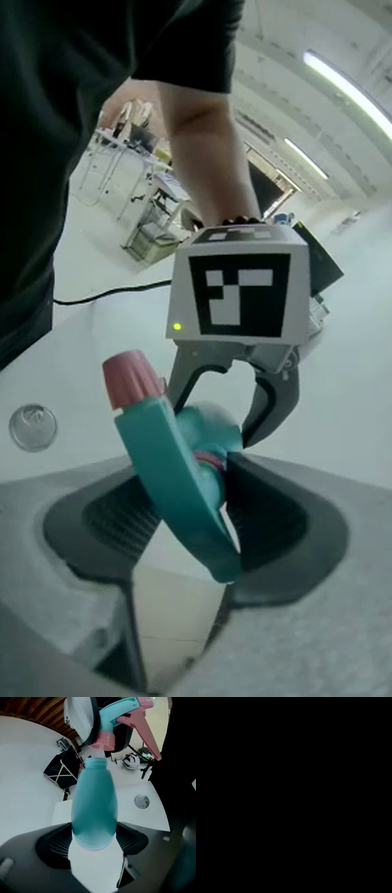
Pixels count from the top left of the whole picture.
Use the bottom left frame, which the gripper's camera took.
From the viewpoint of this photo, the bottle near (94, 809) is 6.0 centimeters away.
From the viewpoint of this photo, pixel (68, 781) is 111.3 centimeters away.
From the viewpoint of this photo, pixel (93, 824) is 6.1 centimeters away.
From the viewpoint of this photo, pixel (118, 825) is 7.6 centimeters away.
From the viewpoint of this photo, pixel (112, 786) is 6.5 centimeters away.
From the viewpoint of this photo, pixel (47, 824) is 74.7 centimeters away.
